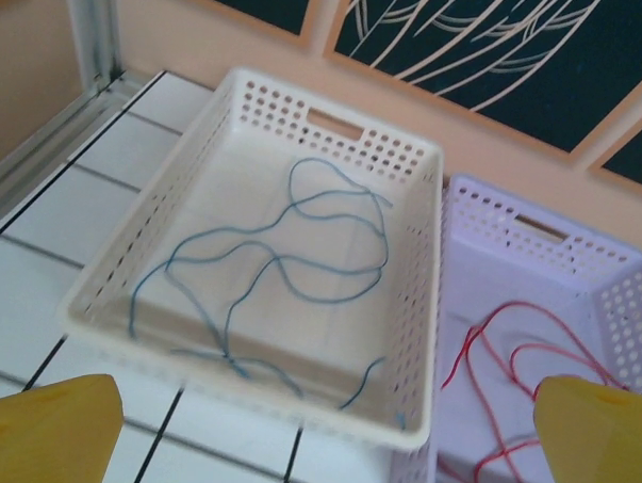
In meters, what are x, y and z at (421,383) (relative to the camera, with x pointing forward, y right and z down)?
(0.306, 0.073, 0.103)

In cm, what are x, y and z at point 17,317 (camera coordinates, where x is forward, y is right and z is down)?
(32.3, -23.5, 5.9)

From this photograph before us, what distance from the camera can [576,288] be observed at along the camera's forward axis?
0.522 meters

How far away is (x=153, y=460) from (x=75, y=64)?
1.514 feet

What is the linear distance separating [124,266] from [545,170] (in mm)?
493

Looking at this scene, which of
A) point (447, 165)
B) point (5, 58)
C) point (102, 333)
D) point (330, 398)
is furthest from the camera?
point (447, 165)

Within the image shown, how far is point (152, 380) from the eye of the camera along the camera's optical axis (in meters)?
0.325

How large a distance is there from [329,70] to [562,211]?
362mm

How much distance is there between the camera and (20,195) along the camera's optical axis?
385mm

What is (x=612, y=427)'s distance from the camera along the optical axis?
0.231 ft

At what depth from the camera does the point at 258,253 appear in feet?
1.381

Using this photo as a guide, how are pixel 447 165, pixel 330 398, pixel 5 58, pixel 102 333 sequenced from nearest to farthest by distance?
pixel 102 333 → pixel 330 398 → pixel 5 58 → pixel 447 165

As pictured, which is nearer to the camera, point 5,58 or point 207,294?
point 207,294

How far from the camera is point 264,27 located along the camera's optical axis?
0.479 metres

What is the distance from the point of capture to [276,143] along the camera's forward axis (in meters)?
0.516

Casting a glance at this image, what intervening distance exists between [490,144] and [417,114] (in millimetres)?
98

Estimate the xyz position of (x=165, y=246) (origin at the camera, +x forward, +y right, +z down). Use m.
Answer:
(0.395, -0.146, 0.005)

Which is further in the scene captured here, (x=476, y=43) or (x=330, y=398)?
(x=476, y=43)

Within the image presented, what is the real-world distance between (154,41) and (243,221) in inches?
10.81

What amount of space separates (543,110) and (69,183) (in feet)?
1.671

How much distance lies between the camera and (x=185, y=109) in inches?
20.30

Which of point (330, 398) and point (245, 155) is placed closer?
point (330, 398)

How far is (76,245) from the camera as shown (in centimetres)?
37.1
